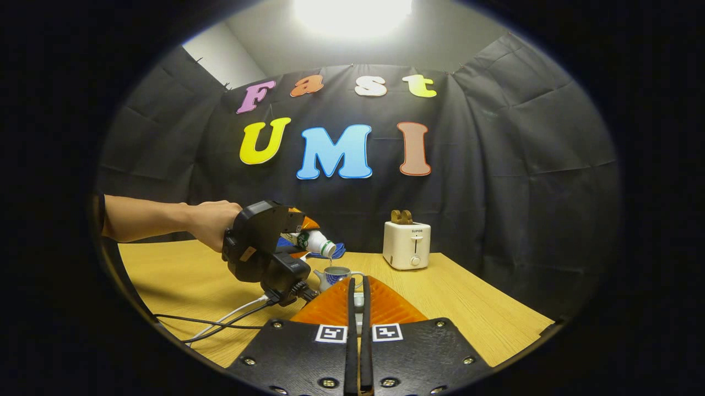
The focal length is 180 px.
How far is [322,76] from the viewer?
0.886 metres

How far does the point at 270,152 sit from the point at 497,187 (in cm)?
110.1

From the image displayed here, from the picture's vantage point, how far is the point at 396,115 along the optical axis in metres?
0.797

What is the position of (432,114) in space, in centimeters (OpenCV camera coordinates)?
(43.3, -55.2, 77.8)

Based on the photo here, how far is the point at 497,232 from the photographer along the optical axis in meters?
0.542

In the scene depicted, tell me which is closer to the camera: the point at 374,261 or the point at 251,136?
the point at 374,261

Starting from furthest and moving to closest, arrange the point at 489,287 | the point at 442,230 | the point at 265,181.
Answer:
the point at 265,181
the point at 442,230
the point at 489,287

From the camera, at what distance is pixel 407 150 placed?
0.777 metres

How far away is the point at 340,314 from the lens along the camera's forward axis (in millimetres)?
80

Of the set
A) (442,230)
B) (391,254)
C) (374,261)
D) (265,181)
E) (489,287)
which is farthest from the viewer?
(265,181)

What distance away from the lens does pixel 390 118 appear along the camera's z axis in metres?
0.799

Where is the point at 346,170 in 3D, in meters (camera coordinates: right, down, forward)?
(-0.033, -0.168, 0.788)

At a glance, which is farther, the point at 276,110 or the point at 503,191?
the point at 276,110

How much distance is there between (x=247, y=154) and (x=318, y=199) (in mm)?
512

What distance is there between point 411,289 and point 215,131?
4.739 feet

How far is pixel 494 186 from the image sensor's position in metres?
0.582

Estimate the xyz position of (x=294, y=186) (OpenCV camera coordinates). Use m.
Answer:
(-0.288, -0.087, 0.811)

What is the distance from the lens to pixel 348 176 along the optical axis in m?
0.786

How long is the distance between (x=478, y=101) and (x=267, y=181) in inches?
49.25

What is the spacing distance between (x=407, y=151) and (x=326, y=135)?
409mm

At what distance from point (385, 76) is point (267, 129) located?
2.736ft

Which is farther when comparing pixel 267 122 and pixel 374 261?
pixel 267 122

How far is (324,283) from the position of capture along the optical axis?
0.352 meters
